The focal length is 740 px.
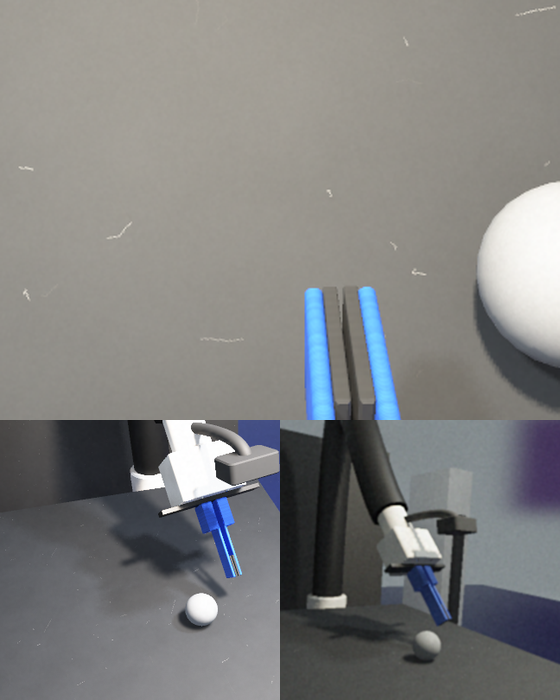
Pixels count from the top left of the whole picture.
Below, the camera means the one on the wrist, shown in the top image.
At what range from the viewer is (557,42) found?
187mm

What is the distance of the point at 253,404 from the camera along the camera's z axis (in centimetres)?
17.4

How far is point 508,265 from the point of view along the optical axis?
14.9 cm

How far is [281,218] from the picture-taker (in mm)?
180

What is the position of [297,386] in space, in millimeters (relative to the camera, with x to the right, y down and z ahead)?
(4, 41, 175)

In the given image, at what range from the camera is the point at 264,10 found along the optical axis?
0.615ft

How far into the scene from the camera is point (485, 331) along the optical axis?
0.582ft

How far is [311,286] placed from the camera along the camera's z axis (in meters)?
0.178

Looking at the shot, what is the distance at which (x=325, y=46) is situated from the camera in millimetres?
186

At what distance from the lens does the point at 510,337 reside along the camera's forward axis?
156 millimetres
